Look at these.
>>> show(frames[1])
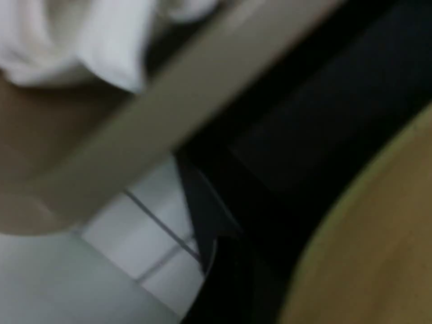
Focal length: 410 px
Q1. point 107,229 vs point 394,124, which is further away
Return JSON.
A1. {"answer": "point 107,229"}

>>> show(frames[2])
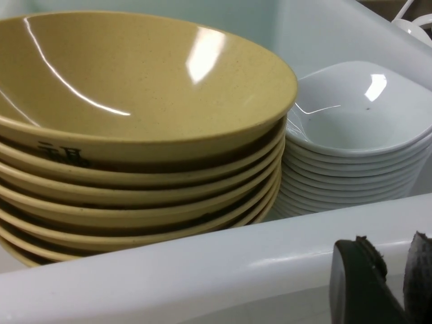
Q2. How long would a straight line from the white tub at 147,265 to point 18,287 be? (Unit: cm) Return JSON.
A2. {"answer_cm": 4.6}

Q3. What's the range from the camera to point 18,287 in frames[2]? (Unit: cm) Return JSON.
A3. {"answer_cm": 15.1}

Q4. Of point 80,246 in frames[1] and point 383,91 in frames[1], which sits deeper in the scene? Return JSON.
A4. {"answer": "point 80,246 in frames[1]"}

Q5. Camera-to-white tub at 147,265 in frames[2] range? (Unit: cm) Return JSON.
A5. {"answer_cm": 15.7}

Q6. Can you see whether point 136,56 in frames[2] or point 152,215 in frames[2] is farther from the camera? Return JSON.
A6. {"answer": "point 136,56 in frames[2]"}

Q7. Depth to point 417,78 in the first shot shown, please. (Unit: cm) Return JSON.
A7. {"answer_cm": 15.6}

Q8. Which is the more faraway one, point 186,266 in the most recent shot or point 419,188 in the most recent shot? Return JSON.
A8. {"answer": "point 419,188 in the most recent shot"}

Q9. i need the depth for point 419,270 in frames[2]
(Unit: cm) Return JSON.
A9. {"answer_cm": 10.3}

